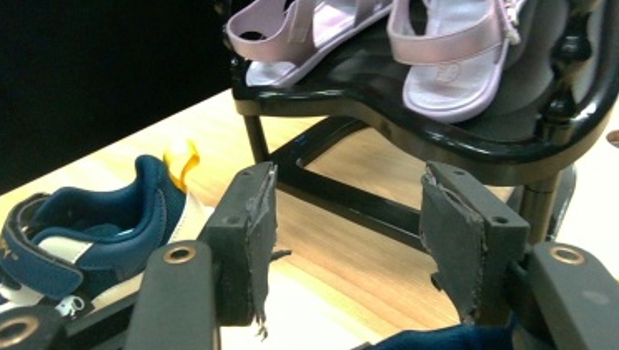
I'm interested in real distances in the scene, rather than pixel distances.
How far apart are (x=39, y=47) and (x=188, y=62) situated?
16.57 inches

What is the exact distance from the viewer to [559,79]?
0.16 meters

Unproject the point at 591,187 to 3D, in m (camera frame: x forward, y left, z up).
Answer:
(0.290, -0.233, -0.010)

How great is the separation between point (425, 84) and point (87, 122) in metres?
1.14

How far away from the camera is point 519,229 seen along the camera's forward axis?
2.76 inches

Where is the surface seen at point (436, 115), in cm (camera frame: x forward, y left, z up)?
(20.3, -7.2, 3.4)

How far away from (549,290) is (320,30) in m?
0.28

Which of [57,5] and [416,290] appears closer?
[416,290]

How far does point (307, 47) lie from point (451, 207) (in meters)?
0.22

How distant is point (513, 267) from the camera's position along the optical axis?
0.234ft

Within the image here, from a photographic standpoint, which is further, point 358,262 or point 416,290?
point 358,262

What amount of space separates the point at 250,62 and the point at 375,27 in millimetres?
111

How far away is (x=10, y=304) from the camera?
0.686 feet

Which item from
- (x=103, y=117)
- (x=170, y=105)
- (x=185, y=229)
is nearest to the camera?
(x=185, y=229)

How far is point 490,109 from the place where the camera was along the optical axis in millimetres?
205

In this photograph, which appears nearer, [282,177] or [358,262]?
[358,262]

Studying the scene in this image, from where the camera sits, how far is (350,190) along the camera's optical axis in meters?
0.32

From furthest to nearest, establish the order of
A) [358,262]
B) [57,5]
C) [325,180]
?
[57,5], [325,180], [358,262]

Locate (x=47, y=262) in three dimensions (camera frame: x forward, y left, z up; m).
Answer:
(0.199, 0.142, -0.047)

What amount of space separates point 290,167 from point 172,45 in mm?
1023

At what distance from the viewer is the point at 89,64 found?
103.9 cm

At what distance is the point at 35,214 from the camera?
0.23 metres

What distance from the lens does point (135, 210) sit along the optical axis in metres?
0.25
